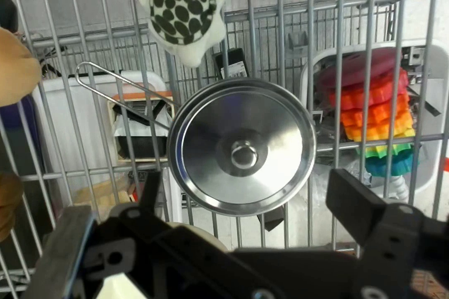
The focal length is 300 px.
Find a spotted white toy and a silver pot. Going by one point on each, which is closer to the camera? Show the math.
Spotted white toy: pixel (183, 25), depth ≈ 18.6 cm
Silver pot: pixel (211, 174), depth ≈ 20.8 cm
Compare the depths: 18.6 < 20.8
Closer: spotted white toy
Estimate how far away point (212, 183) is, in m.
0.208
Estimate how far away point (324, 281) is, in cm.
8.4
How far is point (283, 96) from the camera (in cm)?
19.3
